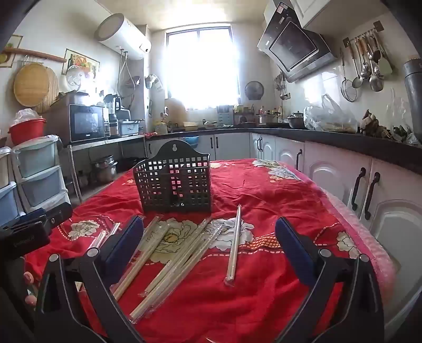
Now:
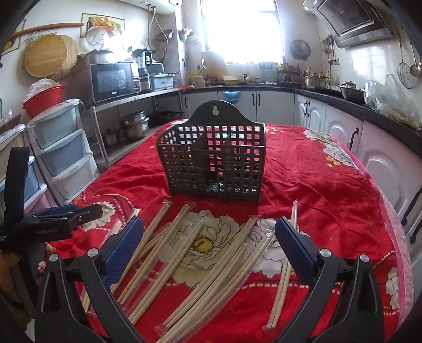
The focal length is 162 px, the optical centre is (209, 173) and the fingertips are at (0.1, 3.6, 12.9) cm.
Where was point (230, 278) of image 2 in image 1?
[193, 254]
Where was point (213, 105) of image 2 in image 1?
[173, 144]
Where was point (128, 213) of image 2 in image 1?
[111, 226]
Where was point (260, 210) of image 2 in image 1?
[212, 215]
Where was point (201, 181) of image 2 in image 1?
[166, 199]
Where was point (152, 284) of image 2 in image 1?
[133, 265]
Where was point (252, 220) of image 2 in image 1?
[206, 220]
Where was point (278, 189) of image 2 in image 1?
[226, 200]
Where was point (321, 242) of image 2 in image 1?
[264, 227]
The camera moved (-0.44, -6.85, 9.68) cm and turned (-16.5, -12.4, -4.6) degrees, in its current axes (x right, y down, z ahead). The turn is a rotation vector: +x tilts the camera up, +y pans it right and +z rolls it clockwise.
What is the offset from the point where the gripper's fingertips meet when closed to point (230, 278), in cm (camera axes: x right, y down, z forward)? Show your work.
Match in image 1: (193, 254)
Lens distortion: too large to triangulate
Estimated depth ~ 16.2 cm
Right of the camera ~ 2.5 cm
Down from the camera ~ 12.5 cm
Offset = (right, down, depth) - fingertips = (2.5, 12.5, 16.2) - (0.1, 3.6, 12.9) = (2.4, 8.9, 3.3) cm
Between the fingers? no
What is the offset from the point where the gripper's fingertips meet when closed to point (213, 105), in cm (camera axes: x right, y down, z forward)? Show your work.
Match in image 1: (173, 144)
Lens distortion: too large to triangulate
Estimated depth ~ 27.5 cm
Right of the camera ~ 0.7 cm
Down from the camera ~ -12.2 cm
Offset = (right, down, depth) - fingertips = (0.7, -12.2, 27.5) - (0.1, 3.6, 12.9) = (0.6, -15.8, 14.6) cm
Between the fingers? no
